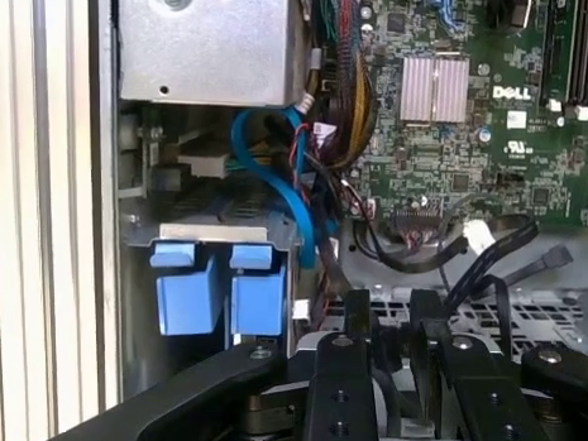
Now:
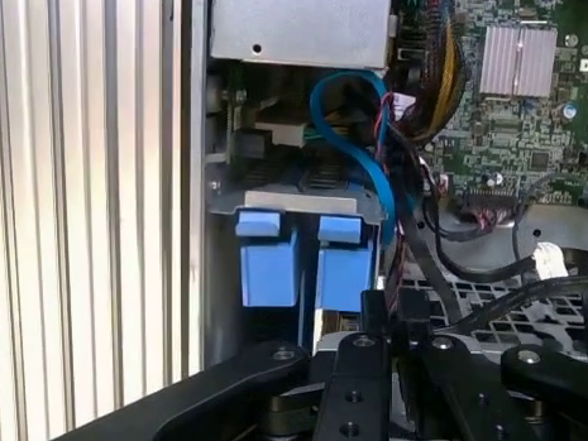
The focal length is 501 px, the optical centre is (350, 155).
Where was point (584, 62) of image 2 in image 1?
[497, 89]
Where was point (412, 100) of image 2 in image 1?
[333, 129]
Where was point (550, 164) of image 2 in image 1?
[471, 185]
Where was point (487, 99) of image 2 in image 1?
[408, 125]
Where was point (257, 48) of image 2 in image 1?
[164, 89]
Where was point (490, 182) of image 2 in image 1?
[414, 204]
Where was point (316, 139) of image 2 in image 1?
[239, 170]
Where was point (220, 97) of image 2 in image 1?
[136, 135]
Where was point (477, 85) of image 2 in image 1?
[398, 112]
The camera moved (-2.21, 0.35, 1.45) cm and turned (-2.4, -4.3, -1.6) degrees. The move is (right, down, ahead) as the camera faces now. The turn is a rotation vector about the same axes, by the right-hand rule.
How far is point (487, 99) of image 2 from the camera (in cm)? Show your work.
Match in image 1: (408, 125)
Lens distortion: small
Without the rotation = (408, 125) rotated by (2.4, 4.3, 1.6) degrees = (448, 106)
Parallax in x = 448 - 487 = -39 px
Pixels from centre = 448 - 350 = 98 px
Depth = (focal length × move right - pixels from centre × move ahead) / parallax = (501 × (-2.21) - 98 × 1.45) / (-39) = (-1107.21 - 142.1) / (-39) = -1249.31 / (-39) = 32.0 cm
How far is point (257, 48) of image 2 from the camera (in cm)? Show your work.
Match in image 1: (164, 89)
Lens distortion: small
Without the rotation = (164, 89) rotated by (2.4, 4.3, 1.6) degrees = (207, 65)
Parallax in x = 207 - 257 = -50 px
Pixels from centre = 207 - 350 = -143 px
Depth = (focal length × move right - pixels from centre × move ahead) / parallax = (501 × (-2.21) - (-143) × 1.45) / (-50) = (-1107.21 - (-207.35)) / (-50) = -899.86 / (-50) = 18.0 cm
